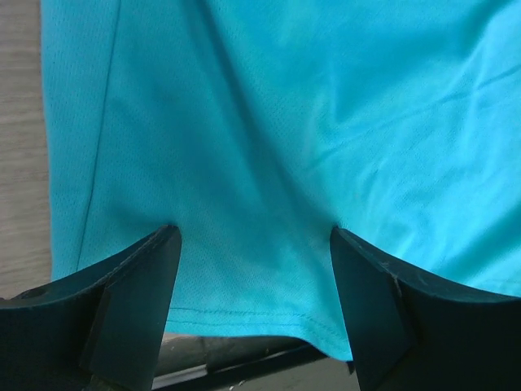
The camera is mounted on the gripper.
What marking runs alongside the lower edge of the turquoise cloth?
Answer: a line of stitching
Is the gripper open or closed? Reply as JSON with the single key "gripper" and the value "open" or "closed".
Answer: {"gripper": "open"}
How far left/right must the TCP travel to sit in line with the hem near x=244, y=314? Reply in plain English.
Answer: Should be 6mm to the left.
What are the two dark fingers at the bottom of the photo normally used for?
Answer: grasping objects
